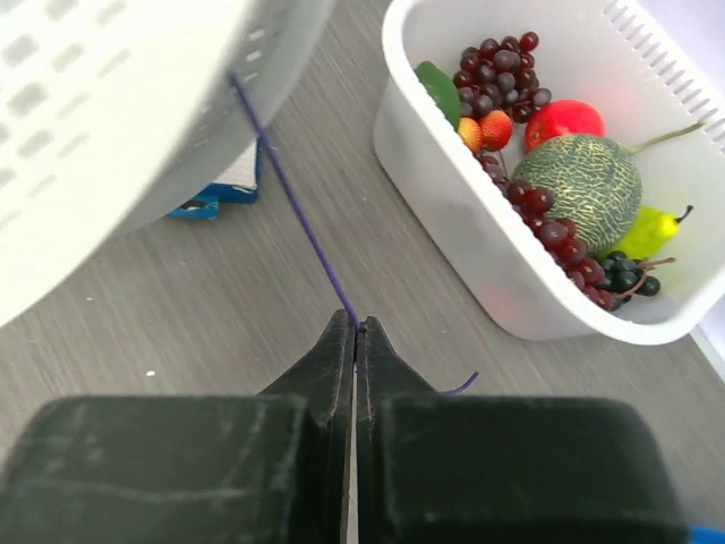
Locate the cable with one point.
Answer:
(316,243)

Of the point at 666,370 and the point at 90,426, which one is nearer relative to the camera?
the point at 90,426

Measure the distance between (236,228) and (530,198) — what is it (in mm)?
259

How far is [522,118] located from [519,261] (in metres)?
0.23

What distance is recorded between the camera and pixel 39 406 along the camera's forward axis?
1.083 feet

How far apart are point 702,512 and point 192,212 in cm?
56.9

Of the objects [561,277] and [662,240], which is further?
[662,240]

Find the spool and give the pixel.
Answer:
[113,113]

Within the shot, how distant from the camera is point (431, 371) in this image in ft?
1.36

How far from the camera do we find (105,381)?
0.35 metres

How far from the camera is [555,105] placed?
47.4cm

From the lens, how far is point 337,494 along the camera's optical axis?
67mm

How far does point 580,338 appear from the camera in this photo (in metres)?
0.46

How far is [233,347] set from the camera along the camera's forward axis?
37.8 cm

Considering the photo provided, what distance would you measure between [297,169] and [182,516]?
43.7cm

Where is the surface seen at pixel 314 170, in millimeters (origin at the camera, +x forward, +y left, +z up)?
(450, 51, 102)

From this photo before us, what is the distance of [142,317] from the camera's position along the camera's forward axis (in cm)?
36.7

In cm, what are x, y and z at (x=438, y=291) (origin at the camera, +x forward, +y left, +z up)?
(44.1, -7.4, -2.0)

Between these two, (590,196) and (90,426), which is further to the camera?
(590,196)
